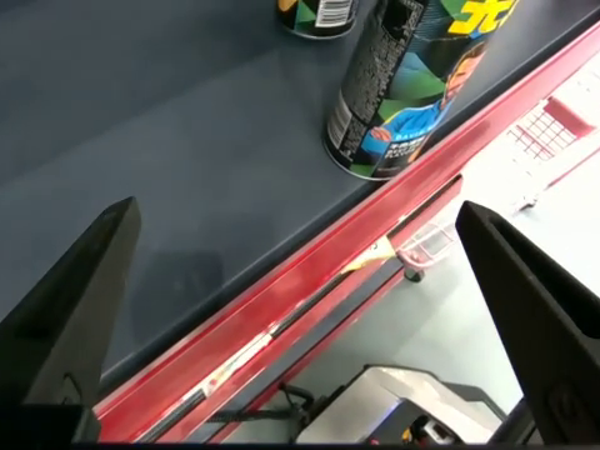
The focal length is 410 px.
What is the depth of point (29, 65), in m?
0.294
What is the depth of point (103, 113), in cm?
28.1
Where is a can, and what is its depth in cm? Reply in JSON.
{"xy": [419, 50], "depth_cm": 19.1}
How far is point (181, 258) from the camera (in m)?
0.237
